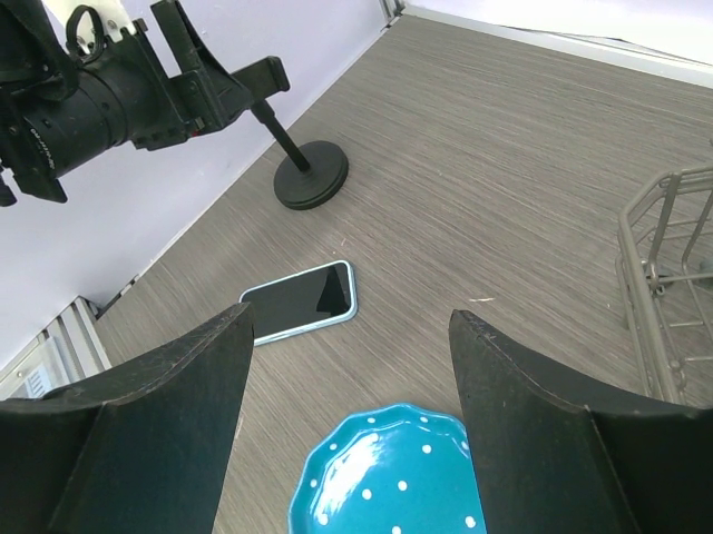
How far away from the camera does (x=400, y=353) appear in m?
0.444

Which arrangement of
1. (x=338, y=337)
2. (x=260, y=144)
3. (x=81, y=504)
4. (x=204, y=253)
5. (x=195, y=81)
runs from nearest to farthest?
(x=81, y=504)
(x=195, y=81)
(x=338, y=337)
(x=204, y=253)
(x=260, y=144)

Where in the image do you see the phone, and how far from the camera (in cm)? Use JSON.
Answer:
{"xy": [299, 302], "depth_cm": 51.1}

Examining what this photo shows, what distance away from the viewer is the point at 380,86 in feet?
2.148

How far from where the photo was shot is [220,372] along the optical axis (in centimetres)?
11.4

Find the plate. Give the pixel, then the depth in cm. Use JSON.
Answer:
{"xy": [384, 480], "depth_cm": 38.3}

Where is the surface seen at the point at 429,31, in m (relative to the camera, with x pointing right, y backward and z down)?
(0.111, -0.672, -0.365)

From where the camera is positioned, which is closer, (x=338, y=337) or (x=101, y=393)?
(x=101, y=393)

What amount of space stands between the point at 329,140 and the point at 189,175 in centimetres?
24.4

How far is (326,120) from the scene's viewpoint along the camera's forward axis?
665 millimetres

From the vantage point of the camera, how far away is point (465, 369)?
128 millimetres

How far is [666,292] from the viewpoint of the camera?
0.373m

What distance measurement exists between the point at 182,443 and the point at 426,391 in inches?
13.82

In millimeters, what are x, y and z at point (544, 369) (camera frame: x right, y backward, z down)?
(39, -90, 21)

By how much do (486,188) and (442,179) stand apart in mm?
56

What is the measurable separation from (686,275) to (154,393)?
1.413ft

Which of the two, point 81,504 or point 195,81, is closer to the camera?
point 81,504

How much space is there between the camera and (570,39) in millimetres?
560

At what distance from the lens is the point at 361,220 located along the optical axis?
0.546 m
